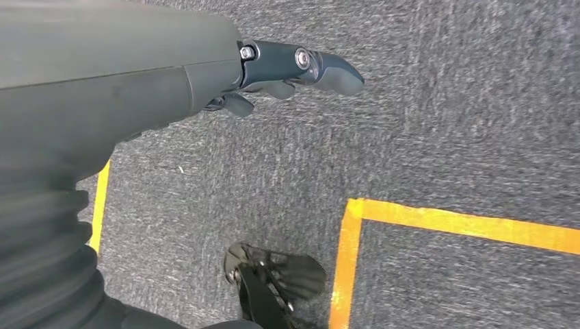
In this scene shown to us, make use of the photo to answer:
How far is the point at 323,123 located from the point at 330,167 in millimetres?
86

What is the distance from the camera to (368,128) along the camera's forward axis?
1.774ft

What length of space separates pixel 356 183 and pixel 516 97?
29.1 cm

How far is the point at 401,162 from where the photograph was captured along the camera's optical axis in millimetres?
519

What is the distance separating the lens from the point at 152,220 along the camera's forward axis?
679mm

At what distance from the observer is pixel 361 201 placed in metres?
0.536

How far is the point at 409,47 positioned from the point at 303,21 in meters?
0.216

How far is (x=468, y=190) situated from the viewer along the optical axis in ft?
1.583

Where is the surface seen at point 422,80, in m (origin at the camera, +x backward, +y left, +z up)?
(-0.519, -0.233, 0.144)

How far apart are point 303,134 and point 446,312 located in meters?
0.391

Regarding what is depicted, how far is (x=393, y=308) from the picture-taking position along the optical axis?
1.654ft

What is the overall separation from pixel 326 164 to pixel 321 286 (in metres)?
0.226

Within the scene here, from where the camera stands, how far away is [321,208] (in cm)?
55.7

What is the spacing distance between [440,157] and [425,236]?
0.442ft

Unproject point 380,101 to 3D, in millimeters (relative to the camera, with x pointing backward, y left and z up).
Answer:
(-539, -165, 111)

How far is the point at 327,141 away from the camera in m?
0.563

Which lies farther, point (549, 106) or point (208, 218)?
point (208, 218)

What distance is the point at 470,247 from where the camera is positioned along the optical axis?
475 millimetres

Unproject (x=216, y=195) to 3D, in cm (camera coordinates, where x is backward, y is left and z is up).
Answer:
(-62.9, 15.8, -7.1)

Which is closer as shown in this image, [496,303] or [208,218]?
[496,303]
